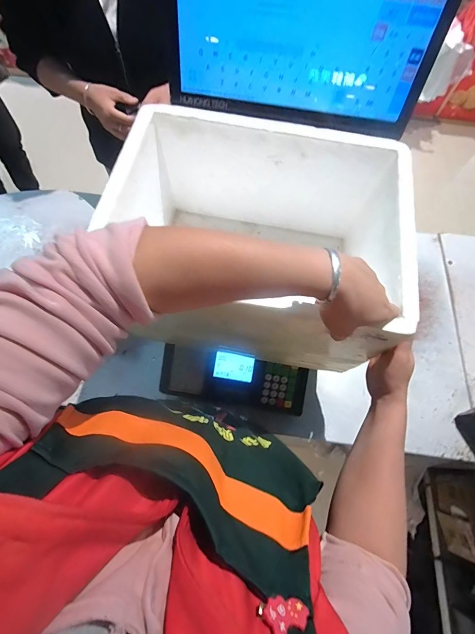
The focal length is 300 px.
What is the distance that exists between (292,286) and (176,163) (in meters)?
0.411

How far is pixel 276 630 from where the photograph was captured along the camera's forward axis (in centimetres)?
18.8

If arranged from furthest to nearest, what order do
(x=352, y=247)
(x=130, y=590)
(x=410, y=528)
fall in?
(x=410, y=528)
(x=352, y=247)
(x=130, y=590)

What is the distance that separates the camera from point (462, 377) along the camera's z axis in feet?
2.372

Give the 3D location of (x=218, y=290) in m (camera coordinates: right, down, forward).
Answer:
(-0.017, -0.023, 0.257)

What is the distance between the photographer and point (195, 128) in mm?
475

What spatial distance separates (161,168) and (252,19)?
258mm

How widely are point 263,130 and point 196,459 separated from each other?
0.465m

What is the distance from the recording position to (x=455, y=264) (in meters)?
0.846

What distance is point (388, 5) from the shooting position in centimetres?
37.0

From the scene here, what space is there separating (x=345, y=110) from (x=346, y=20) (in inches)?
3.98

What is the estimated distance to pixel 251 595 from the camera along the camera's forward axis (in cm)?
20.8

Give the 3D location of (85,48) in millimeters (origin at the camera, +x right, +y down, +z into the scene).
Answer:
(-407, -715, 795)

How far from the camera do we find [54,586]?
14.6cm

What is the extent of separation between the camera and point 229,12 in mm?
396

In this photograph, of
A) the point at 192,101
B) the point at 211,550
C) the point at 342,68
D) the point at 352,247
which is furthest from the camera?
the point at 352,247

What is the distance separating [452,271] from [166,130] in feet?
2.700

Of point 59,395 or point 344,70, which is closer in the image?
point 59,395

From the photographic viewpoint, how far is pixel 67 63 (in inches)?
31.52

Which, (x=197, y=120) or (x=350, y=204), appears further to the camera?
(x=350, y=204)

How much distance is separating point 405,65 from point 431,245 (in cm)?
59.6

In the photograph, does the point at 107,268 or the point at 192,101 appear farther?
the point at 192,101

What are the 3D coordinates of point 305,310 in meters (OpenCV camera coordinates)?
(0.081, -0.007, 0.355)
